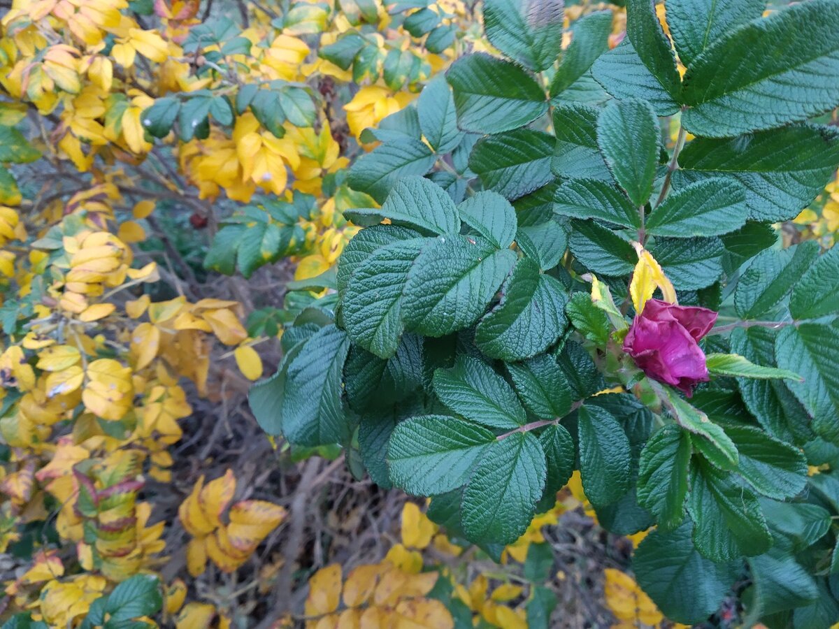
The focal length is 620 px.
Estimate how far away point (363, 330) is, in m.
0.20
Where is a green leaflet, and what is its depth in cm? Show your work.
Location: (316, 391)
Edges: (309, 446), (327, 326)
Size in the image = sqrt((327 - 309)^2 + (446 - 326)^2) = 121 px
Physical size: about 5.1 cm
Depth = focal length * physical size / size in the image = 620 * 5.1 / 121 = 26.1 cm
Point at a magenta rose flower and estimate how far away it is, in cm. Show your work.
Location: (670, 343)
Edges: (649, 299), (692, 393)
Size in the image = sqrt((692 - 649)^2 + (393 - 299)^2) = 103 px
Physical size: about 3.2 cm
Depth = focal length * physical size / size in the image = 620 * 3.2 / 103 = 19.3 cm
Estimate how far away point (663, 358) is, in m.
0.19
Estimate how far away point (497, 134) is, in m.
0.26
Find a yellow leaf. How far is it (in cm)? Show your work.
Location: (649, 281)
Edges: (636, 242), (642, 310)
Size in the image = sqrt((642 - 636)^2 + (310 - 242)^2) = 68 px
Physical size: about 2.2 cm
Depth = focal length * physical size / size in the image = 620 * 2.2 / 68 = 20.1 cm
